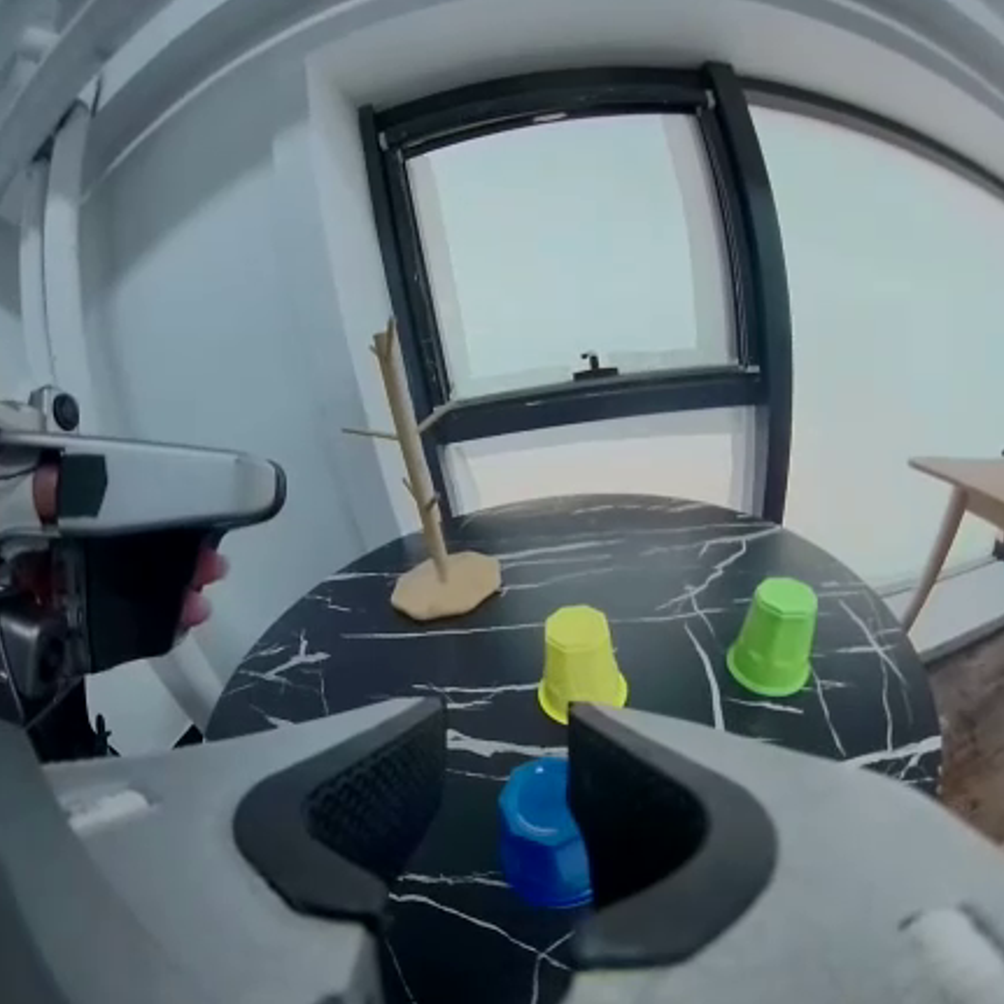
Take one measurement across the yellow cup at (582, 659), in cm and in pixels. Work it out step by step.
Physical span ≈ 5.4 cm
Opposite edges: (544, 671), (613, 650)
Span in the image = √((613 - 544)² + (671 - 650)²) = 72 px
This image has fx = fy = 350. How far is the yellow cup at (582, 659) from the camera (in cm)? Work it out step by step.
Depth = focal length × physical span / span in the image = 350 × 5.4 / 72 = 26.3 cm
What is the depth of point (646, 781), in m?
0.066
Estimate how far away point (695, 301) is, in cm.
77.0
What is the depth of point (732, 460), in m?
0.901
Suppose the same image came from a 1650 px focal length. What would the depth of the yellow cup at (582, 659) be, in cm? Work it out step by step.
Depth = focal length × physical span / span in the image = 1650 × 5.4 / 72 = 123.8 cm
